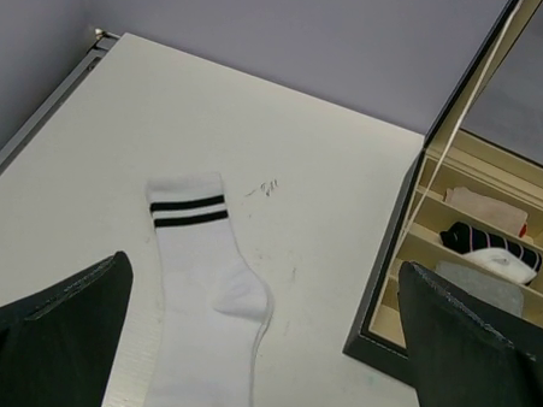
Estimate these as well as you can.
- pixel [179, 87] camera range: 57.8 centimetres
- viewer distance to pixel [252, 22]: 56.8 centimetres
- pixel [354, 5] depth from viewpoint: 52.0 centimetres
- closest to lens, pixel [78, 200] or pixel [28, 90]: pixel [78, 200]
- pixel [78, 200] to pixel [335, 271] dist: 25.8 centimetres
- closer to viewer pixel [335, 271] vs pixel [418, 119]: pixel [335, 271]
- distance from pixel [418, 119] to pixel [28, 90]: 47.3 centimetres
